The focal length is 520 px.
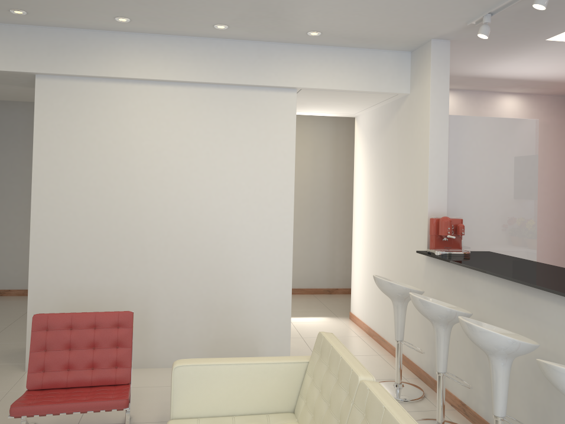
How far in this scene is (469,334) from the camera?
122 inches

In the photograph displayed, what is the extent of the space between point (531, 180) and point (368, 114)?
2.14 meters

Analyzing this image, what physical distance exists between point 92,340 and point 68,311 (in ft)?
4.32

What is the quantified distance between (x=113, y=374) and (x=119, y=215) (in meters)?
1.68

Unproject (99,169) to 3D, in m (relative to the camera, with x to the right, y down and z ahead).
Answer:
(-1.74, -0.40, 4.93)

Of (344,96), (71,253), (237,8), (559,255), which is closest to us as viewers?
(237,8)

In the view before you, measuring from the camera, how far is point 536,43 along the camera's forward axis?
491cm

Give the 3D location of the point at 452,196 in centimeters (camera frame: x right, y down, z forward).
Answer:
(166, -16, 513)

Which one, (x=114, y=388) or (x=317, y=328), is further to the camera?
(x=317, y=328)

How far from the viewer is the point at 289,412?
10.3 feet

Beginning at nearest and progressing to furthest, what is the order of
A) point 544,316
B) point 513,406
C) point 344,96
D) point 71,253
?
point 544,316
point 513,406
point 71,253
point 344,96

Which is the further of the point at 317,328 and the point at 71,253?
the point at 317,328

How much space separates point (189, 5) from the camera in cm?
406

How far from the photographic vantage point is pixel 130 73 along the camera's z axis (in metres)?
4.85

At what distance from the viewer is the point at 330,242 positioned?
8.90m

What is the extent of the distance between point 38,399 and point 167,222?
2.05m

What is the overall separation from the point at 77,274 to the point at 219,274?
1335 mm

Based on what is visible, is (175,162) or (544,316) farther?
(175,162)

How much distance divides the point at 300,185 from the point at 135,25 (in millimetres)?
4641

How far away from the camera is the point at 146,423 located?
3.94 m

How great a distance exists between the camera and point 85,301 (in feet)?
16.3

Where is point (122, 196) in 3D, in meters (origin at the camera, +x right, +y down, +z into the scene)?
(-1.53, -0.15, 4.98)

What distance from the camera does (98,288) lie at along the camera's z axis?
4987 mm
